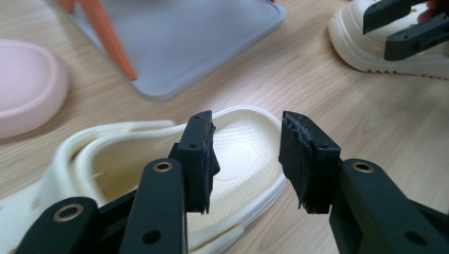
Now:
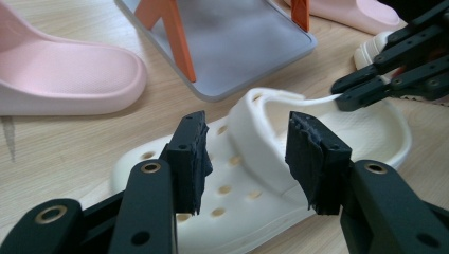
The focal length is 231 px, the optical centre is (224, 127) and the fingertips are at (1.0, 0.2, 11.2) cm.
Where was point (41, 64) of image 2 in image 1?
out of view
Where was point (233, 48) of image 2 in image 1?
[184, 30]
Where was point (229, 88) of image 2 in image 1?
[180, 83]
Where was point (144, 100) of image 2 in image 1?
[70, 110]
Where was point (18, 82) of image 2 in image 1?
out of view
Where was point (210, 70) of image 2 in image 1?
[154, 61]
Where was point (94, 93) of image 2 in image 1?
out of view
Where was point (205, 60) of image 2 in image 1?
[149, 49]
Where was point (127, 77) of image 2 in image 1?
[37, 85]
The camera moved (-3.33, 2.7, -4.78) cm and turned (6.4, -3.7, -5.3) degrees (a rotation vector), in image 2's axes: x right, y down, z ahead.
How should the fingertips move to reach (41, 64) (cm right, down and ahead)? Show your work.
Same point in image 1: out of view, so can't triangulate
Estimated depth ~ 23.2 cm
Right of the camera ~ -18.6 cm
Down from the camera ~ -6.4 cm
Offset = (right, down, depth) - fingertips = (-18.6, -6.4, 23.2) - (1.0, 0.2, 11.2) = (-19.6, -6.6, 12.0) cm
Would the fingertips close on that exact spot? no
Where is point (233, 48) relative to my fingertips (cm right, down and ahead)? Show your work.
Same point in image 1: (184, 30)
Lens distortion: small
With the camera's turn undone = (184, 30) rotated by (-6.4, 3.7, 5.3) degrees = (208, 57)
Parallax in x = 208 - 233 = -25 px
Pixels from centre = 208 - 224 = -16 px
Depth = (focal length * move right - pixels from centre * move ahead) / parallax = (231 * (-3.33) - (-16) * (-4.78)) / (-25) = (-769.23 - 76.48) / (-25) = -845.71 / (-25) = 33.8 cm
Right of the camera = (x - centre x) * depth / focal length = (233 - 224) * 33.8 / 231 = 1.3 cm
Down from the camera = (y - centre y) * depth / focal length = (48 - 127) * 33.8 / 231 = -11.6 cm
Offset = (right, down, depth) - fingertips = (1.3, -11.6, 33.8) - (1.0, 0.2, 11.2) = (0.3, -11.8, 22.6) cm
Would the fingertips close on that exact spot? no
